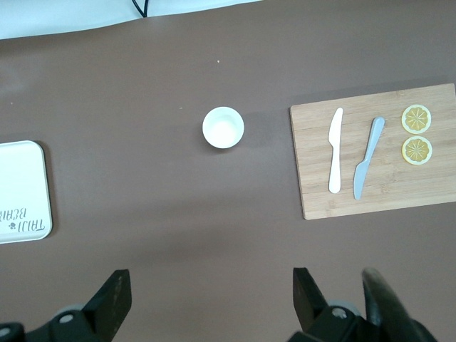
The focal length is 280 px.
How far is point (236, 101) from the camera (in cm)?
58.6
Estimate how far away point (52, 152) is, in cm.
60.8
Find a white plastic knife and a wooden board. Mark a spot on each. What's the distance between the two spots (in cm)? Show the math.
White plastic knife: at (379, 121), depth ≈ 55.2 cm
Wooden board: at (396, 184), depth ≈ 55.8 cm
Offset in the image plane ≈ 13.4 cm
Depth offset = 55.8 - 55.2 = 0.6 cm
Distance = sqrt(offset in the image plane^2 + depth offset^2) = sqrt(13.4^2 + 0.6^2) = 13.4 cm
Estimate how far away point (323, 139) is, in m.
0.564
